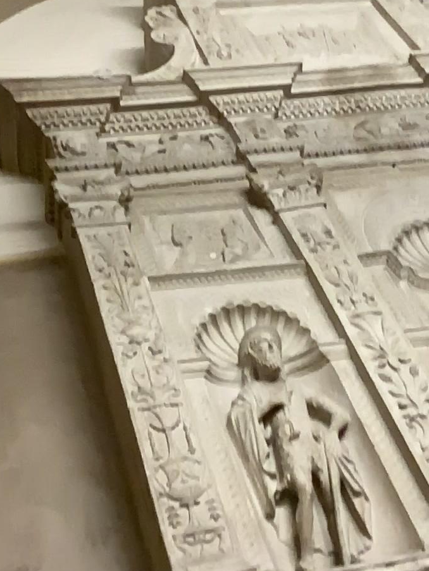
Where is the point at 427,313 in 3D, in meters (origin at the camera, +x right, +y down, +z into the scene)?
(0.56, 0.07, 2.64)

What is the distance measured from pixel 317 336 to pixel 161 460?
593 mm

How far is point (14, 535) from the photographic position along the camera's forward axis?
219 cm

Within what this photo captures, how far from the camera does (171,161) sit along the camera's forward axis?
3012 millimetres

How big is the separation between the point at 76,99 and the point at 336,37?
1061 millimetres

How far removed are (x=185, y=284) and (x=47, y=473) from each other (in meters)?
0.59

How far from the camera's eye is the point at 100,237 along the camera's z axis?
2.65m

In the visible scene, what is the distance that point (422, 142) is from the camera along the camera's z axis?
3.19 meters

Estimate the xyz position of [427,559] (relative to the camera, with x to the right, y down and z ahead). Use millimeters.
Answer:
(415, 532, 2019)

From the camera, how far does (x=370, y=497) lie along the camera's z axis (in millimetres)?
2169

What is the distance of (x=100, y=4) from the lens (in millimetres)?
4067

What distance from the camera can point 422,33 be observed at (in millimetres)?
3596

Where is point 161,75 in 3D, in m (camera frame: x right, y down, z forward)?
(-0.18, -0.69, 3.32)

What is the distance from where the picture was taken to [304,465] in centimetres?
221

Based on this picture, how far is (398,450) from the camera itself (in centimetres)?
224
